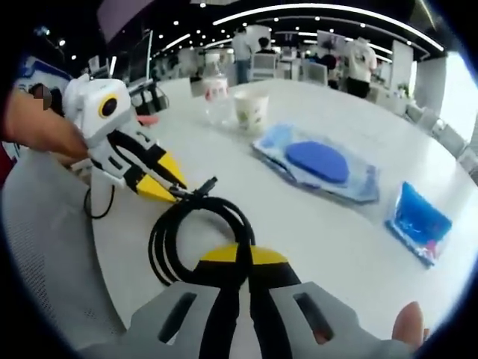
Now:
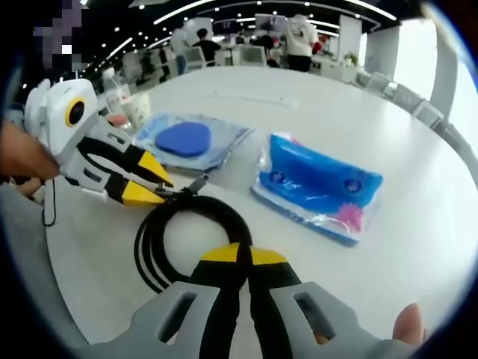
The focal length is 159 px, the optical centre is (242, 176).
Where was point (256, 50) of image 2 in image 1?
[319, 69]
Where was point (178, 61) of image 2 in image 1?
[238, 65]
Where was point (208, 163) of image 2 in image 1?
[357, 194]
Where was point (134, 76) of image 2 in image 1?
[188, 73]
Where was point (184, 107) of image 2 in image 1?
[290, 120]
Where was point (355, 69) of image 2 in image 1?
[407, 102]
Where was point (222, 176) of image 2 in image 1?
[364, 208]
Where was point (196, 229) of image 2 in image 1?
[358, 256]
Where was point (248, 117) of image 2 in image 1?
[360, 150]
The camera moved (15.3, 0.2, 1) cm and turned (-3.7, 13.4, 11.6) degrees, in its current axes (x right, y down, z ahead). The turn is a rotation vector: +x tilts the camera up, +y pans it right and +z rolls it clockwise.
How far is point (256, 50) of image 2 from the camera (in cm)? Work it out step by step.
In image 1: (319, 69)
Lens distortion: too large to triangulate
Estimated depth ≈ 181.9 cm
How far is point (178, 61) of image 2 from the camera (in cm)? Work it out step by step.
In image 1: (238, 65)
Lens distortion: too large to triangulate
Estimated depth ≈ 247.9 cm
